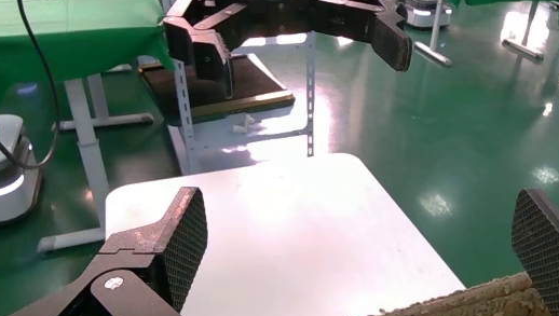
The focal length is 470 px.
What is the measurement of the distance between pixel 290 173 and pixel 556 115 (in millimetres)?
2410

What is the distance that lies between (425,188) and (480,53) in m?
2.117

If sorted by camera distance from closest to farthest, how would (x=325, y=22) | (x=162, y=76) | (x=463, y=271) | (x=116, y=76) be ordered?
(x=325, y=22)
(x=463, y=271)
(x=162, y=76)
(x=116, y=76)

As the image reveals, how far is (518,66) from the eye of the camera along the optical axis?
349.1 centimetres

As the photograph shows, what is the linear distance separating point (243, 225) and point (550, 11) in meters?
5.210

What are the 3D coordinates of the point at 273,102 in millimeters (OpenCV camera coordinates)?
(-19, -219, 1909)

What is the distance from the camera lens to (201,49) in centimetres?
27.6

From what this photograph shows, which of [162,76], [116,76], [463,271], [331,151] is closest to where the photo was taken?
[463,271]

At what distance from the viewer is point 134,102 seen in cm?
276.4

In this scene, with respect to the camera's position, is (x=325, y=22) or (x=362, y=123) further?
(x=362, y=123)

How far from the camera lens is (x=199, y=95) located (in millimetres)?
1927

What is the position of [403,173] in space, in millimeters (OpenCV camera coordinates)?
(614, 75, 2283)

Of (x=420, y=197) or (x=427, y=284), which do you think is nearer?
(x=427, y=284)

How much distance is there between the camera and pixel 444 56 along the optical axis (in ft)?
11.799

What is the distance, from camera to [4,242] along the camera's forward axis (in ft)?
5.917

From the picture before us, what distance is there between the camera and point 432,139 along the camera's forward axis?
2.553m

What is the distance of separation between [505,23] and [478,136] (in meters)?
2.520

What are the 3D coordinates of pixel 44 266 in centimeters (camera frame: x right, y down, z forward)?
(-79.9, 37.6, 168.5)

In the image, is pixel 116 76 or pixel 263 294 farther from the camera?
pixel 116 76

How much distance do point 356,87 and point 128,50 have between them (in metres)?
2.035

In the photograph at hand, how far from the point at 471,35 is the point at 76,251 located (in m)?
3.765

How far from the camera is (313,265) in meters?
0.848

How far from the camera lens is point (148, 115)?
2.585 metres
